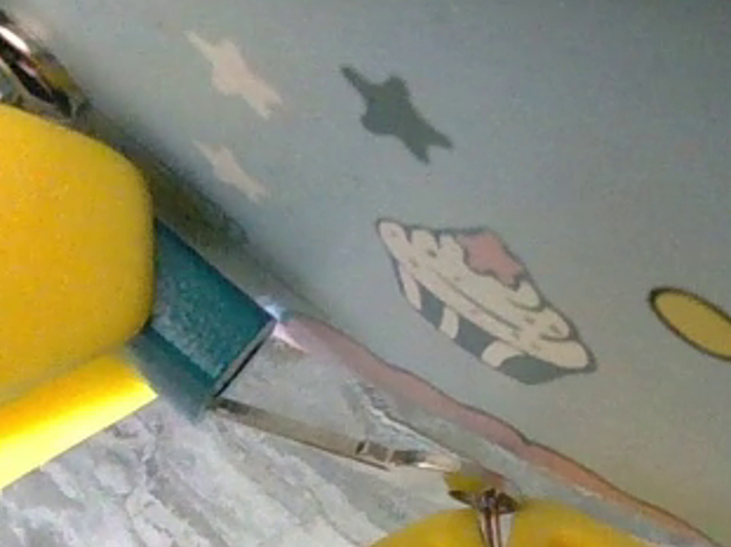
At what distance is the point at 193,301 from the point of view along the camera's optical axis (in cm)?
8.1

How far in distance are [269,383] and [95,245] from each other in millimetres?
106

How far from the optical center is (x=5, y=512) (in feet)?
0.656

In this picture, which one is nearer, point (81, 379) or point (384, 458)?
point (81, 379)

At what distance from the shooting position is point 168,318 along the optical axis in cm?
8.0

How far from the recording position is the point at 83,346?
0.071 metres

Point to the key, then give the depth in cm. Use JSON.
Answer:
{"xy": [346, 444], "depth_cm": 16.4}

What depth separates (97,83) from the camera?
0.079 metres

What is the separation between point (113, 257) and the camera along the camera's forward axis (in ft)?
0.241

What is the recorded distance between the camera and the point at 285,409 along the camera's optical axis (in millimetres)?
173

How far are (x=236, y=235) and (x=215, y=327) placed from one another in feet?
0.035

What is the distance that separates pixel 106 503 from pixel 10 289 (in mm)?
130

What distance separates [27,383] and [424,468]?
3.78 inches

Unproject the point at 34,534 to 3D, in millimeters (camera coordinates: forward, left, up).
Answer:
(194, 65, -51)

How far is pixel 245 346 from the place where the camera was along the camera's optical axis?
0.268ft

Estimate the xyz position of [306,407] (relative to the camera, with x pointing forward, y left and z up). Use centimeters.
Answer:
(17.0, 1.0, -2.4)
